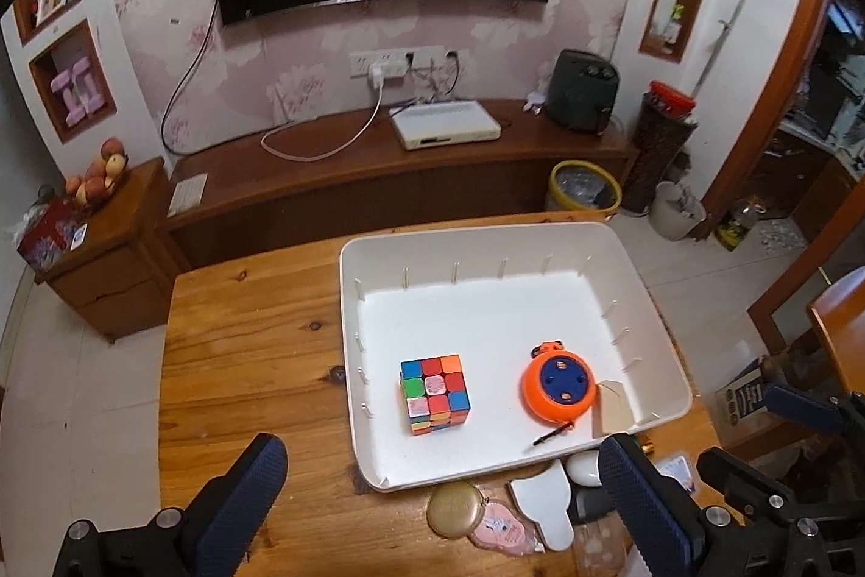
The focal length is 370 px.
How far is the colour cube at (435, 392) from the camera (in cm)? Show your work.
Real size ~ 5.4 cm
Endpoints: (405, 399), (465, 386)
Apparent size = sqrt((465 - 405)**2 + (399 - 386)**2) = 61 px
Distance from the camera = focal length * real size / apparent size = 370 * 5.4 / 61 = 32.8 cm
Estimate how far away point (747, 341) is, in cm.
121.4
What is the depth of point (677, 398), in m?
0.315
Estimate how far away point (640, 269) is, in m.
1.354
